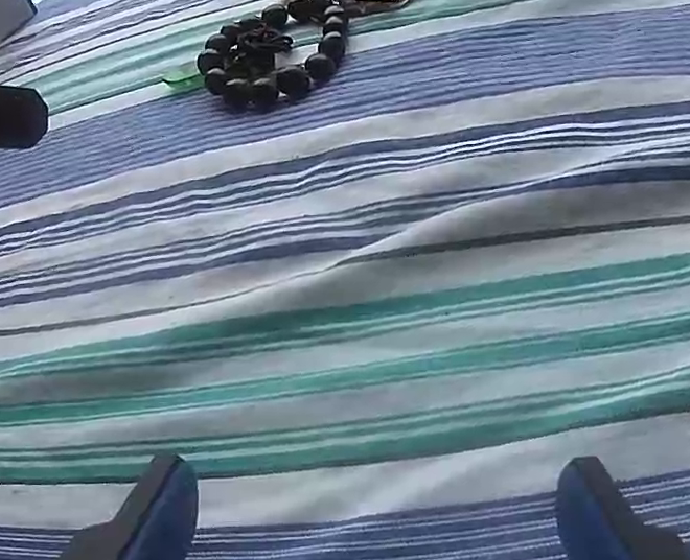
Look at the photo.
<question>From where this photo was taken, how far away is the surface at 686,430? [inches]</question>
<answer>5.4</answer>
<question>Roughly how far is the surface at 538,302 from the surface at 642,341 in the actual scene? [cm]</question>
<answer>3.1</answer>
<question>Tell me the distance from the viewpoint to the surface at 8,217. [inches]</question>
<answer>10.6</answer>
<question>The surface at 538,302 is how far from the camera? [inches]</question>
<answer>6.8</answer>
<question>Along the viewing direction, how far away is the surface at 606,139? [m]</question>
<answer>0.203</answer>
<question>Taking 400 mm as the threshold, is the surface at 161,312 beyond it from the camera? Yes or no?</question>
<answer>No</answer>
